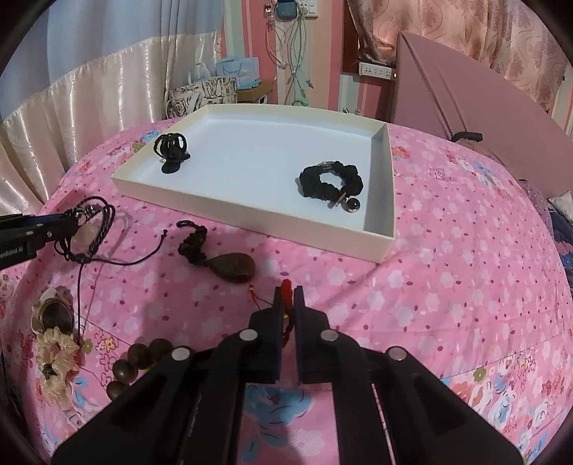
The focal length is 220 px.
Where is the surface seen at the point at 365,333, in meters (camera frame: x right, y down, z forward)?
(0.054, 0.068, 0.133)

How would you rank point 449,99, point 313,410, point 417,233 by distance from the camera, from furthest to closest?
point 449,99
point 417,233
point 313,410

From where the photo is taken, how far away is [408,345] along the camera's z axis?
0.406ft

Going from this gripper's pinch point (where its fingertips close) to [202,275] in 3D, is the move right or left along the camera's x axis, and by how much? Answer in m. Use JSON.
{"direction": "left", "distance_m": 0.069}

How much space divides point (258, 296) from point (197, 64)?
85.6 cm

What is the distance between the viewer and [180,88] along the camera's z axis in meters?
0.53

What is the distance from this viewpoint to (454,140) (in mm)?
693

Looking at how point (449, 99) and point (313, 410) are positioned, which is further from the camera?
point (449, 99)

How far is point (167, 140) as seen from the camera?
243mm

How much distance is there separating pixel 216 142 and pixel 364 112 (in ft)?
2.88

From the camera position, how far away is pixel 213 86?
0.56m

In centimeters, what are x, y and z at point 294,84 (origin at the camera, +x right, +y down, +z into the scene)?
(3.6, -69.1, 84.2)

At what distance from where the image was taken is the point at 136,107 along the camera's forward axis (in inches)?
17.12

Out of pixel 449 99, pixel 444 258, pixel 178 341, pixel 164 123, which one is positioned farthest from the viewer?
pixel 449 99

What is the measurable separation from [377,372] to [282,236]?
13.8 cm

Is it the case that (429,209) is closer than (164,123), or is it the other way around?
(429,209)

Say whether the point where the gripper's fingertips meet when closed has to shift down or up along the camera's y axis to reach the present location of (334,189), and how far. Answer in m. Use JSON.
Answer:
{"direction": "up", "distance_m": 0.081}

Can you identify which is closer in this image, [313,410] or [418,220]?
[313,410]

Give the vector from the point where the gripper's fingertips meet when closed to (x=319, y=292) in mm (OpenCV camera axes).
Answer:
(23, 5, 28)

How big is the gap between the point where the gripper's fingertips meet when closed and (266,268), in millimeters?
46

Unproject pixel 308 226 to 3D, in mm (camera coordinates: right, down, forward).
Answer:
(16, -6, 165)

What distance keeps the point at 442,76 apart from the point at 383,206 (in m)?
0.91

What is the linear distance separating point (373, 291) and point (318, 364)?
108 mm

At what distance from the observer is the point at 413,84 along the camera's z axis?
0.62 meters

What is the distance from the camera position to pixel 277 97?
0.92m

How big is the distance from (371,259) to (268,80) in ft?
3.25

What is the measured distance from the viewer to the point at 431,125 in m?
0.71
